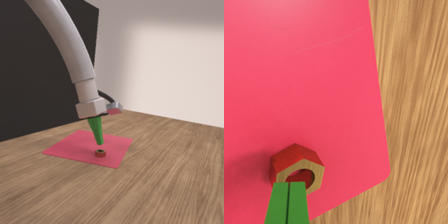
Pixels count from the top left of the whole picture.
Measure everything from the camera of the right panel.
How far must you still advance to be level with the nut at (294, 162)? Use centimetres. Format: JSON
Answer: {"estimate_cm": 1.5}
